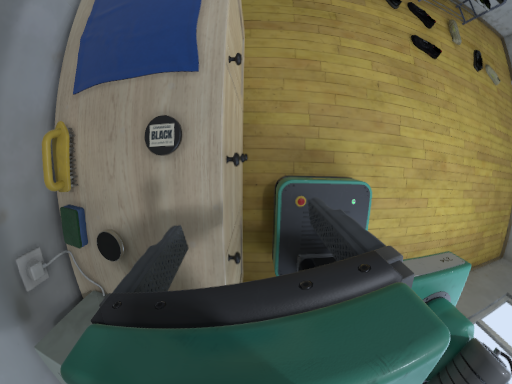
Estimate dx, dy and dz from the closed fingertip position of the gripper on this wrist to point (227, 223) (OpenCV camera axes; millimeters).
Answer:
(-64, 52, 364)

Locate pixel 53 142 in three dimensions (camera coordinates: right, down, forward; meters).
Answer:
(-0.462, -0.113, 0.333)

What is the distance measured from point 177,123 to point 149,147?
0.229 ft

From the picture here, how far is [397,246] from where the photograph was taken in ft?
4.140

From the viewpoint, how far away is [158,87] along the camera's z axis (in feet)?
1.160

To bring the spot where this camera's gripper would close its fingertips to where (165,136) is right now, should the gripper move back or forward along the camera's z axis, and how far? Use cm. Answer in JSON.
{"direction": "forward", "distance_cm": 17.6}

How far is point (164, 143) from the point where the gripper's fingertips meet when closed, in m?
0.264

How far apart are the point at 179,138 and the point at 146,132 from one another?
70mm

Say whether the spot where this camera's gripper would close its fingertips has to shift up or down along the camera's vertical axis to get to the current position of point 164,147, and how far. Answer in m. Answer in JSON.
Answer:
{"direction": "up", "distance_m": 0.109}

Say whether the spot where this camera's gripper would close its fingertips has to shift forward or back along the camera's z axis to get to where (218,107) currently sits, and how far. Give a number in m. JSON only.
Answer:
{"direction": "forward", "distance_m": 0.178}

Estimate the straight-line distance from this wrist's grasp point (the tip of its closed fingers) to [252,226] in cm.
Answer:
106.4

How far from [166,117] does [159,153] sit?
0.067 metres

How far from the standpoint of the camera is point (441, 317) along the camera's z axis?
0.718 ft

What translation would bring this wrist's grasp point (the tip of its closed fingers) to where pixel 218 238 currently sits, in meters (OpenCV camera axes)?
(-0.063, 0.060, 0.220)

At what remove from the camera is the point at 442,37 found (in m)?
0.973

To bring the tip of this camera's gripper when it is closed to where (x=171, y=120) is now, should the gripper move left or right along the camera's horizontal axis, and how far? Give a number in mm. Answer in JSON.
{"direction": "left", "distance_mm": 143}

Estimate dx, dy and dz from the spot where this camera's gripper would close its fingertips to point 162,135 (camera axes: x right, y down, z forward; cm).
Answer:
(-16.0, -13.1, 17.5)

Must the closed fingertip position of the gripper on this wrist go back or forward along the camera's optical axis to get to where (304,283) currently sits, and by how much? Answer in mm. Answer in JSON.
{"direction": "back", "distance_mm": 119}

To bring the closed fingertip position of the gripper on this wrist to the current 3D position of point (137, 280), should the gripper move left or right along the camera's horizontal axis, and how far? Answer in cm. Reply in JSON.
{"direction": "left", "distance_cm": 5.7}

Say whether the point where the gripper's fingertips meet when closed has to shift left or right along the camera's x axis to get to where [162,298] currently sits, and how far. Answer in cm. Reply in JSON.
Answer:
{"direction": "left", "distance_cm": 2.5}
